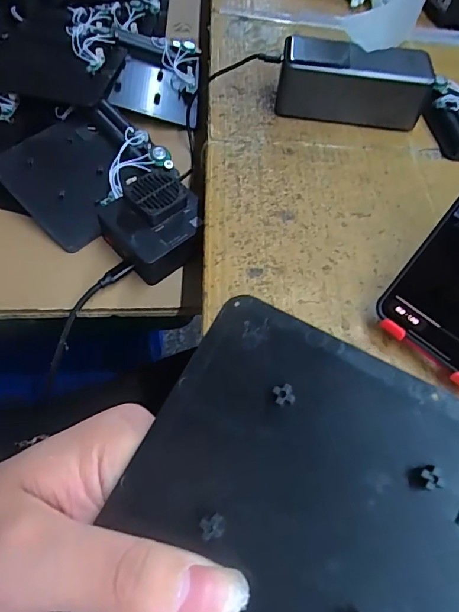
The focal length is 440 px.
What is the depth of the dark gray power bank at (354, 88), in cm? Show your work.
Edges: (279, 75), (430, 93)
True size ≈ 13.6 cm
Apparent size = √((430 - 279)² + (93 - 75)²) = 152 px
Distance = focal length × true size / apparent size = 440 × 13.6 / 152 = 39.4 cm
